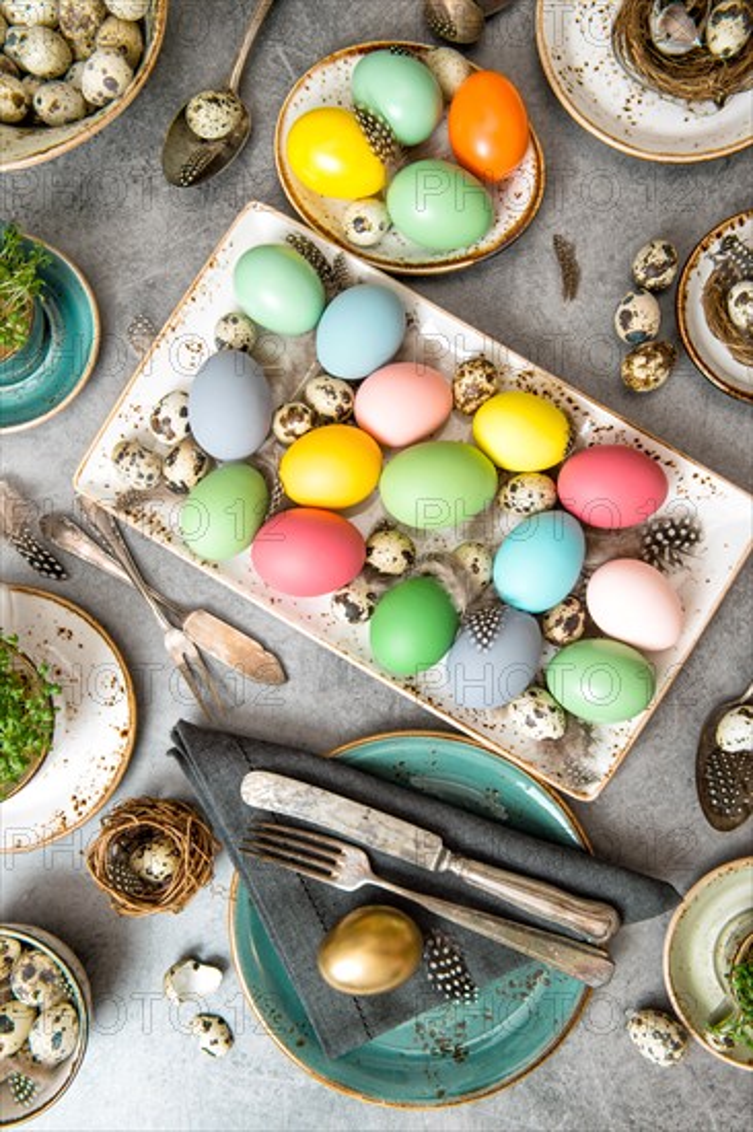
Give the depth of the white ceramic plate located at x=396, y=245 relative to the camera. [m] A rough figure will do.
around 0.81 m
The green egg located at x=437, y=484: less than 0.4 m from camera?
no
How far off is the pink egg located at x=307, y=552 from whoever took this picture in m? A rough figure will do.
around 0.76 m
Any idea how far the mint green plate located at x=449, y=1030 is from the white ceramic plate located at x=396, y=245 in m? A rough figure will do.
around 0.41 m
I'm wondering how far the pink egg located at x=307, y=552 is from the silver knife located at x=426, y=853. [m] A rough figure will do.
around 0.16 m
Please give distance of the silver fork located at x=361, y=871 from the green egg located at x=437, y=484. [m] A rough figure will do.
around 0.20 m
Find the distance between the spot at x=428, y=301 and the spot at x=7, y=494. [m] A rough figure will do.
around 0.25 m
